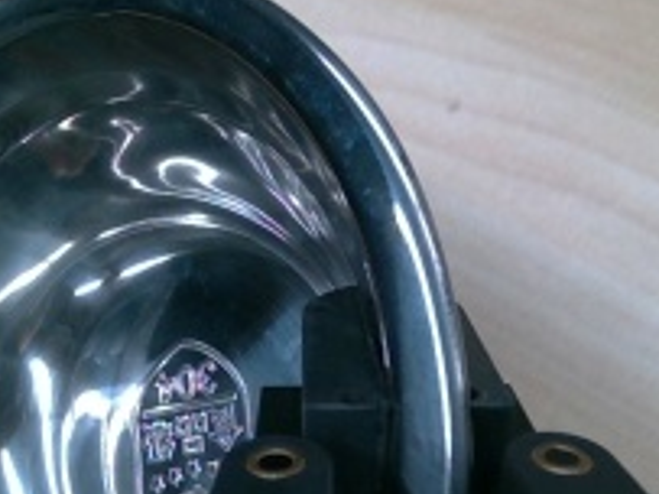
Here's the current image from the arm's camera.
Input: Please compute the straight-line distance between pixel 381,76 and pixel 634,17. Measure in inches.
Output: 2.9 inches
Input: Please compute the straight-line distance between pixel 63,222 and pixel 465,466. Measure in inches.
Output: 4.8 inches
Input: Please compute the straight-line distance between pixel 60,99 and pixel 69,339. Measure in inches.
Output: 2.2 inches
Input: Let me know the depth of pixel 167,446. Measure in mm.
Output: 155 millimeters
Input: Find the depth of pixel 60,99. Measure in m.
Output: 0.143 meters
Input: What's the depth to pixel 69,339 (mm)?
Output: 166 millimeters
